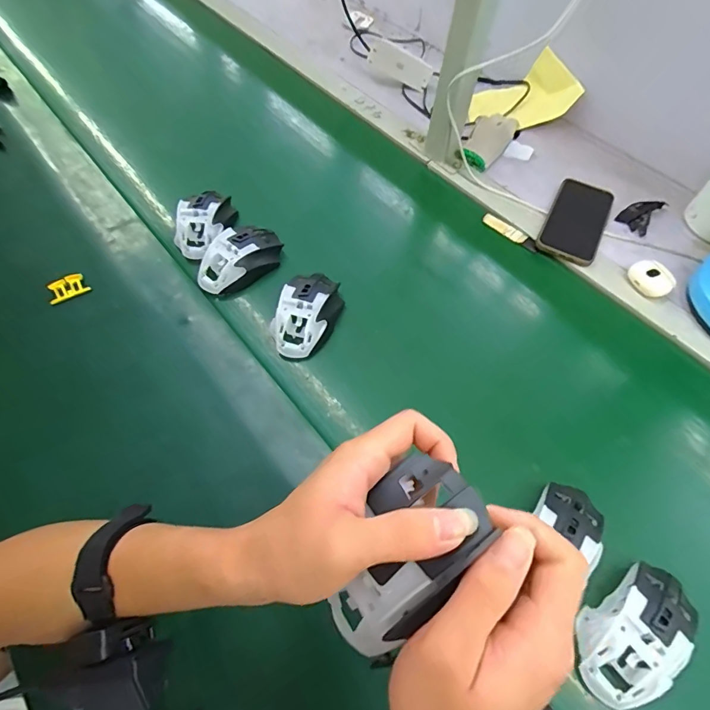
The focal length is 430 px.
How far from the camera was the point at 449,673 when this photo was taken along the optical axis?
6.82 inches

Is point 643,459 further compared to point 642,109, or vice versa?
point 643,459

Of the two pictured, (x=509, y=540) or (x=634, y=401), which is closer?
(x=509, y=540)

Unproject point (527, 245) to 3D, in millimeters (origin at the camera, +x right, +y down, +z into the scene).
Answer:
(236, -150, 584)

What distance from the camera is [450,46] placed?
0.541 meters

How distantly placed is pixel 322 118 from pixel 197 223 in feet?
2.055

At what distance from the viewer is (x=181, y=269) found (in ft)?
1.775

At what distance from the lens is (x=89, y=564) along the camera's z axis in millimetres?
257

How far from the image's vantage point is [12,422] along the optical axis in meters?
0.561

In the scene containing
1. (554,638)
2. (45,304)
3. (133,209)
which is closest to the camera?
(554,638)

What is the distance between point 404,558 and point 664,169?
30.37 inches

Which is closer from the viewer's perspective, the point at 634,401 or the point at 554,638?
the point at 554,638

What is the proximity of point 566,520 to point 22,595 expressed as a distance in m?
0.414

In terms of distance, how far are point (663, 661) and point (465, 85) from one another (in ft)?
2.172

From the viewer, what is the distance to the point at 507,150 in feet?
2.270

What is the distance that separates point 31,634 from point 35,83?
0.926 m

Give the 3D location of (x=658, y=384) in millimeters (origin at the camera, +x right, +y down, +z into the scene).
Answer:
(500, 49, 701)

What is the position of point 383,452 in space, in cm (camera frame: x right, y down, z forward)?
(1.5, 5.1, 22.5)

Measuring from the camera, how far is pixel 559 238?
580 mm

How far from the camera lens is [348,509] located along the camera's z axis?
20.6 cm

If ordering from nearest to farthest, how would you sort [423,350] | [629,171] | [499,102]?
[629,171] → [499,102] → [423,350]

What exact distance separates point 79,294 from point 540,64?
0.812m

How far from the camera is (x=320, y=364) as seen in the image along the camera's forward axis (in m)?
1.196
